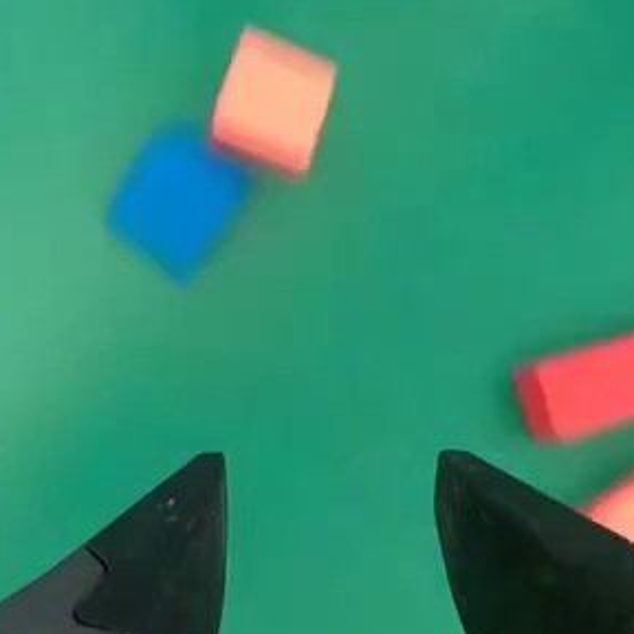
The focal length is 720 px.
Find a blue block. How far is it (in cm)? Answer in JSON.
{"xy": [181, 192], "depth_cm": 20.0}
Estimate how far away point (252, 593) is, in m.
0.214
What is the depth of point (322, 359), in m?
0.225
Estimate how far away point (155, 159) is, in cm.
20.2
